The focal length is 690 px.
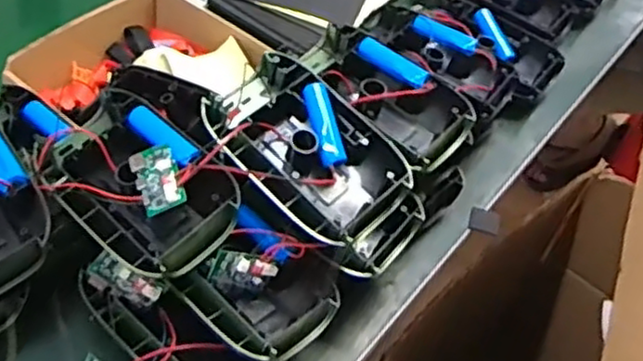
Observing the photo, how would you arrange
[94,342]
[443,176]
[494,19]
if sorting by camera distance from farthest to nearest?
[494,19], [443,176], [94,342]

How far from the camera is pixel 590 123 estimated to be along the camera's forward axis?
153.5 centimetres

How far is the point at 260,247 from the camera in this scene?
0.508 meters

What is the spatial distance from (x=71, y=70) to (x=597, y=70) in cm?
58.0

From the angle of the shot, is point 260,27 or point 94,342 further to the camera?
point 260,27

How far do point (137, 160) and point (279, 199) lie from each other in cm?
10.7

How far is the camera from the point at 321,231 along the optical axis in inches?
19.63

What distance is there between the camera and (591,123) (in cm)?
153.5

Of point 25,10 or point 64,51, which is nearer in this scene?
point 64,51

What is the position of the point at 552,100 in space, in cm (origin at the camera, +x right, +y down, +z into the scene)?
(24.6, -8.7, 76.8)

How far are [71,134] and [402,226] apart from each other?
0.269m

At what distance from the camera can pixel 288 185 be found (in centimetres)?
51.3

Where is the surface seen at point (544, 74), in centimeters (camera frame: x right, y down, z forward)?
(23.9, -11.6, 77.1)

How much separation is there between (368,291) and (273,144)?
0.510 ft

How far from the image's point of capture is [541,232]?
45.20 inches

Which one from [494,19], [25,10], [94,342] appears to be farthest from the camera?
[25,10]

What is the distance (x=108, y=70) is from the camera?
2.169ft

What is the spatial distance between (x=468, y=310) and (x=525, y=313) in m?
0.093

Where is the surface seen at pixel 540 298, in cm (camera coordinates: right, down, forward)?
(35.7, 19.2, 119.3)

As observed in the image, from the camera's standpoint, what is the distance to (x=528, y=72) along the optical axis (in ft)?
2.546

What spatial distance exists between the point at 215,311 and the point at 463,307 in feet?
2.608

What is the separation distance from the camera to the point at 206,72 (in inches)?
26.09

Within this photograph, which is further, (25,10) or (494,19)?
(25,10)
